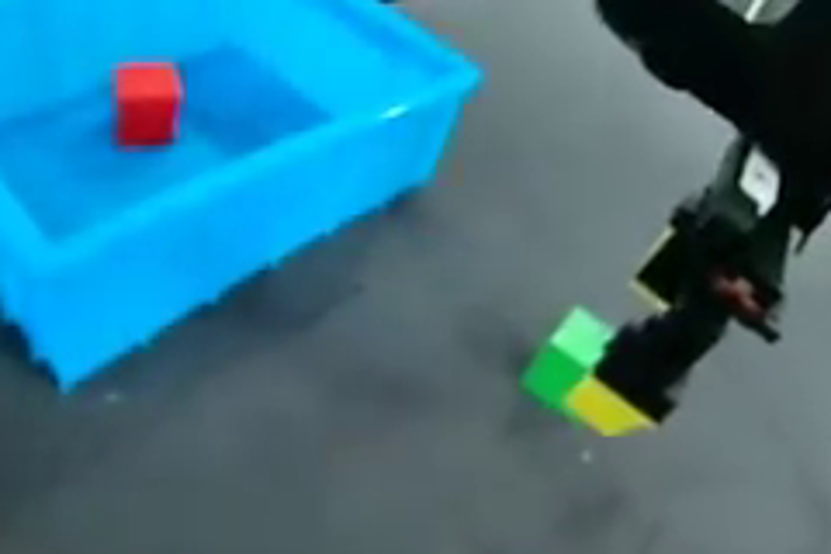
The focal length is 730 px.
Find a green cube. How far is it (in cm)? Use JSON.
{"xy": [569, 351], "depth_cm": 29.4}
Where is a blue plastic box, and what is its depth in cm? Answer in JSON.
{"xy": [323, 102], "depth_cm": 38.1}
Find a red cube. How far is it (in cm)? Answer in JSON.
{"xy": [147, 84], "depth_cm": 29.9}
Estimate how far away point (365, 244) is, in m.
0.333
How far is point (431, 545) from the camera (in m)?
0.249
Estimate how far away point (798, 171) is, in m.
0.184
